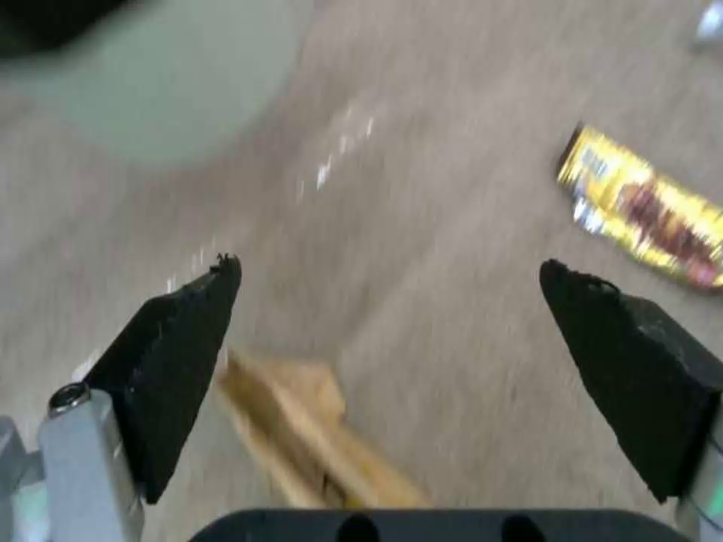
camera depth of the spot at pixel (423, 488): 29.0 centimeters
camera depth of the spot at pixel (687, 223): 34.8 centimeters
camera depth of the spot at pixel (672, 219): 35.2 centimeters
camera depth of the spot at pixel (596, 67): 45.0 centimeters
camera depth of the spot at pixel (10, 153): 44.9 centimeters
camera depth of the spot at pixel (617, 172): 37.4 centimeters
